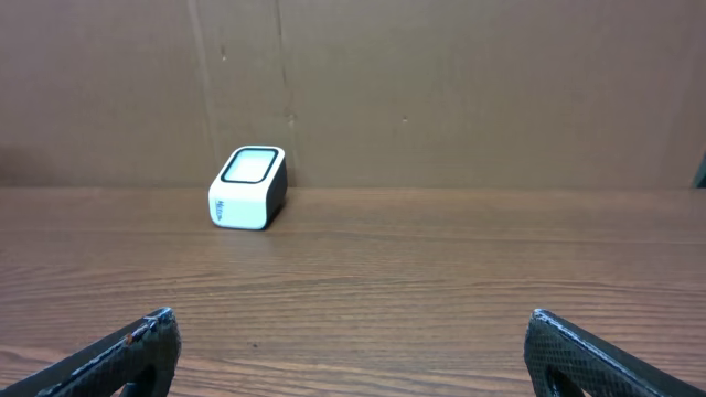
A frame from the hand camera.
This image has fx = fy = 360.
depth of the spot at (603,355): 6.7cm.
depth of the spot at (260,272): 42.5cm.
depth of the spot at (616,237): 46.4cm.
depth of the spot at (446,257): 43.9cm.
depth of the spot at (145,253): 47.3cm.
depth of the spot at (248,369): 30.2cm.
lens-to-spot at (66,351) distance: 32.7cm.
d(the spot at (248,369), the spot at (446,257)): 25.6cm.
